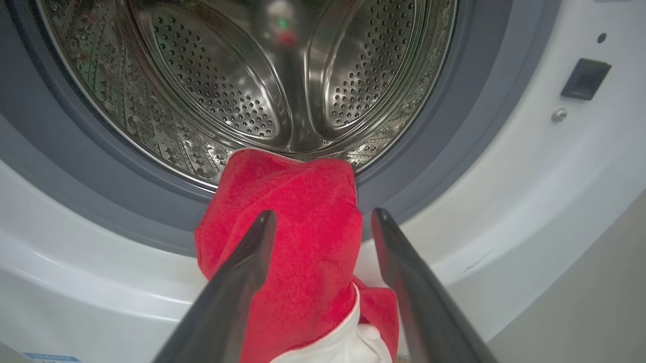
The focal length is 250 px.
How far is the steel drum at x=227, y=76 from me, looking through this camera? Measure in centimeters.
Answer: I'd estimate 45.9 cm.
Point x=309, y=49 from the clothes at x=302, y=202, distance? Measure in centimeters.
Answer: I get 38.0 cm.
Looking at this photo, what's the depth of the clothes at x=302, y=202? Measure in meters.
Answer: Estimated at 0.180 m.
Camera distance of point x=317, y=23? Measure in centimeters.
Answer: Point x=317, y=23 sits about 43.7 cm away.
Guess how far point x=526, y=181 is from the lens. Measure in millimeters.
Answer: The depth is 176 mm.
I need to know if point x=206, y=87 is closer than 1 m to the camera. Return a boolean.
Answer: true
